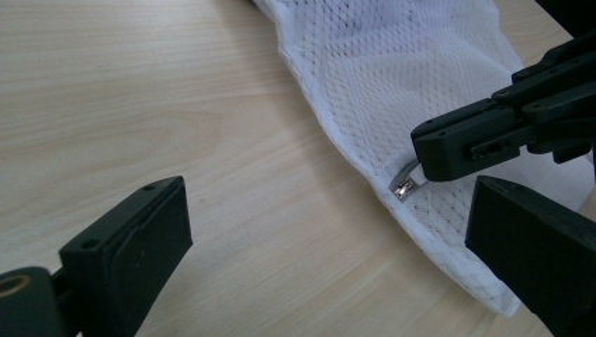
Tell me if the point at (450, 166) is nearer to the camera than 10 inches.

Yes.

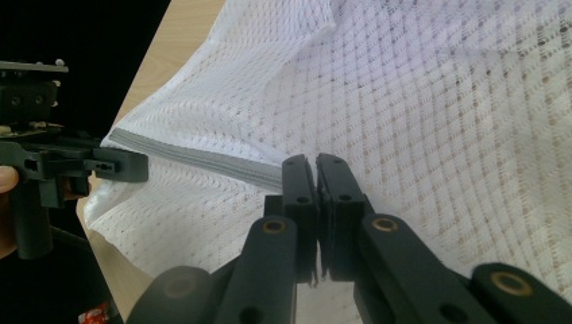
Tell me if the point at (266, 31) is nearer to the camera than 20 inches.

Yes.

